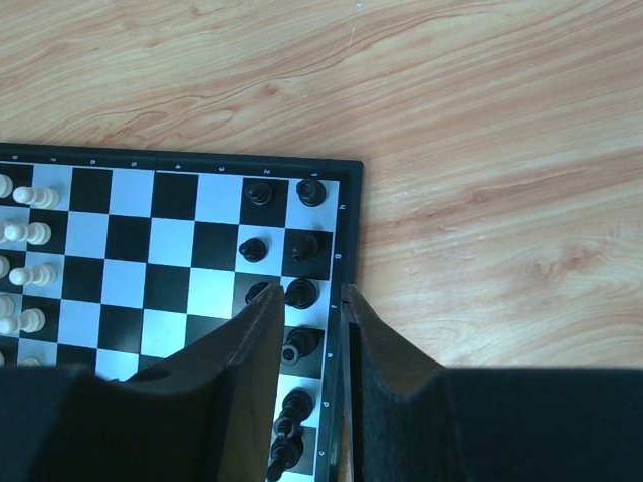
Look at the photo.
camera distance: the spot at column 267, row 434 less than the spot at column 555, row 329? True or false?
True
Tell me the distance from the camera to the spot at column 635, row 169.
Roughly 26.3 centimetres from the viewpoint.
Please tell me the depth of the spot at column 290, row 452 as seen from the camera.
27.0 centimetres, roughly.
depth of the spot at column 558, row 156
The depth is 27.0 centimetres.
